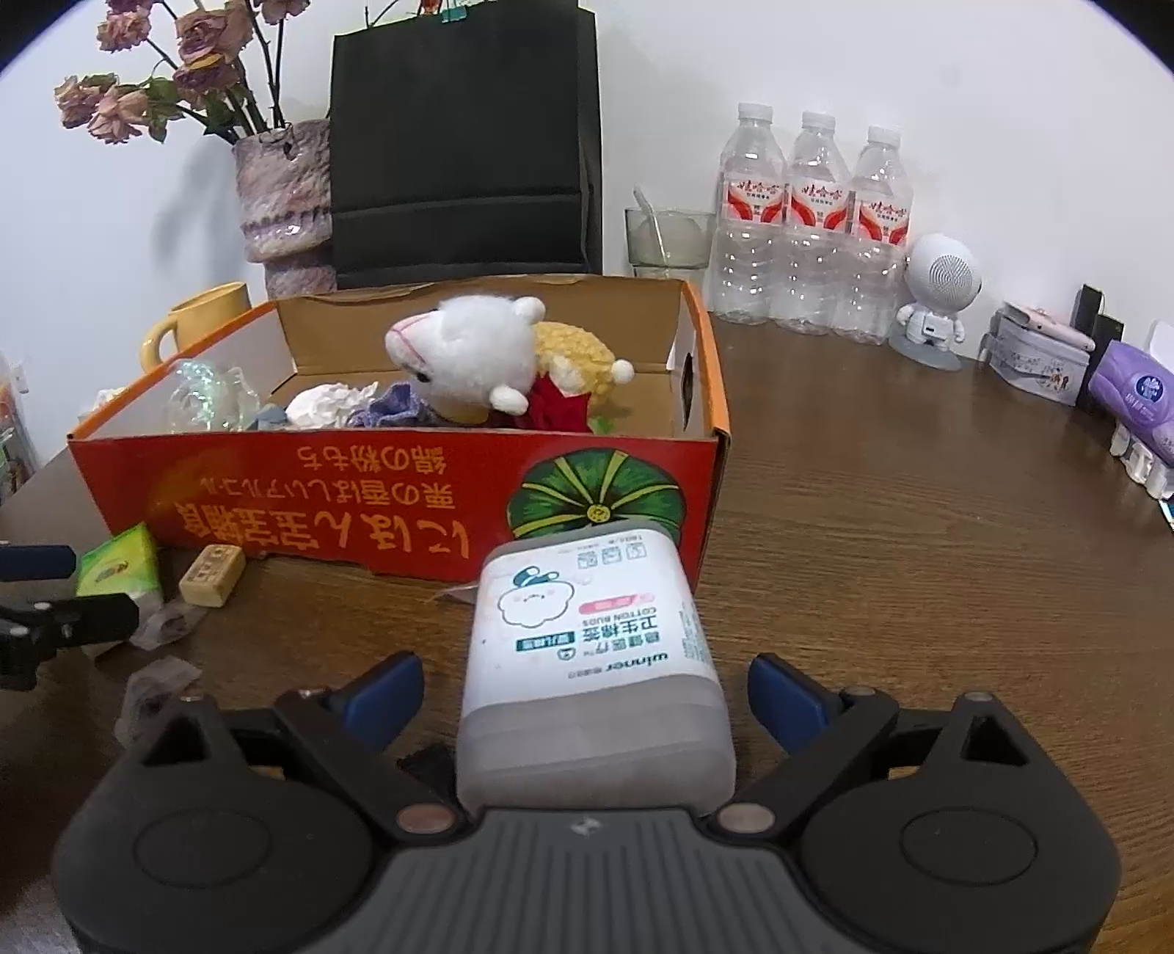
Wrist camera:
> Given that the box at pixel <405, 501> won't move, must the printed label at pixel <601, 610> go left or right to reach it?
Left
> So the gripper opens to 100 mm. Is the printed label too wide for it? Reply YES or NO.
NO
